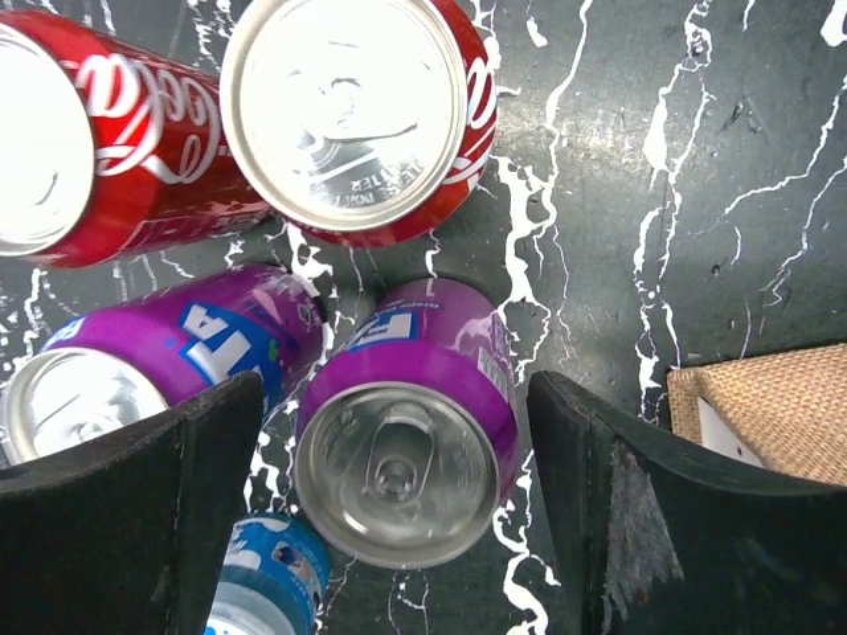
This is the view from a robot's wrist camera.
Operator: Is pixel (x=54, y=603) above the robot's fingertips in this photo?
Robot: no
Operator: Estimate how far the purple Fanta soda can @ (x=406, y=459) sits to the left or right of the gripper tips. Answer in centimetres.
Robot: 0.3 cm to the right
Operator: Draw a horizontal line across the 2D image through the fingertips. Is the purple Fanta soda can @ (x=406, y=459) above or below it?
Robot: below
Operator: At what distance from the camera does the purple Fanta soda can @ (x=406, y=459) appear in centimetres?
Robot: around 13.1 cm
